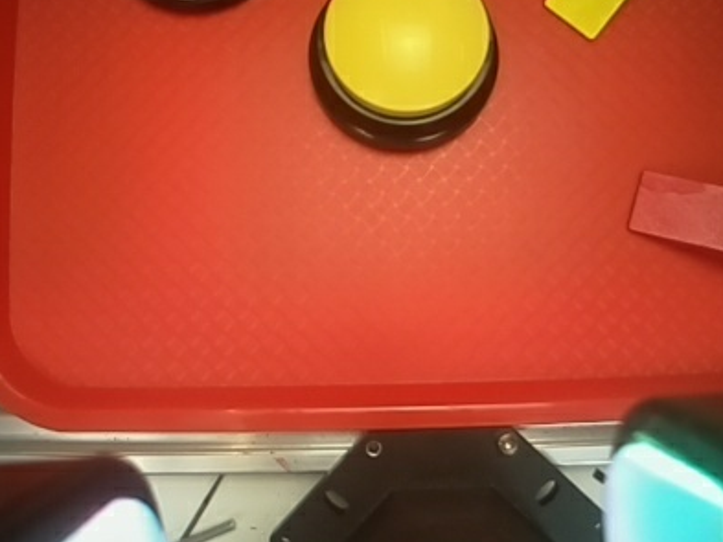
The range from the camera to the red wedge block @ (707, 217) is 27 cm.
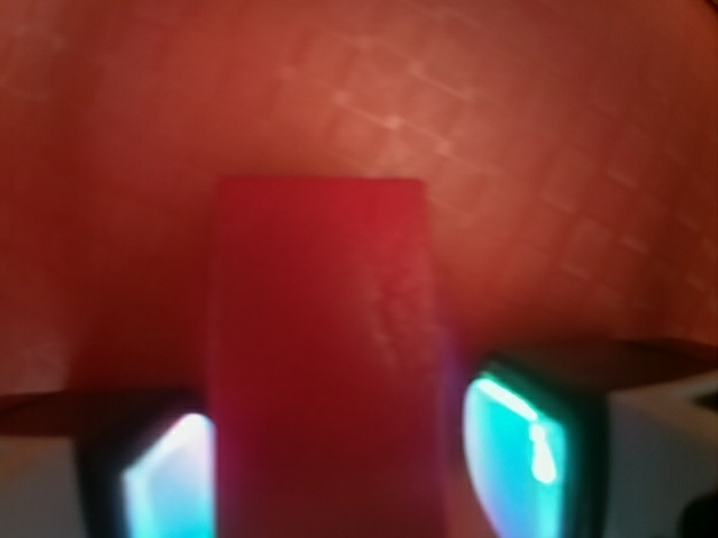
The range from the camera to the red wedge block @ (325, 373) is 5 cm.
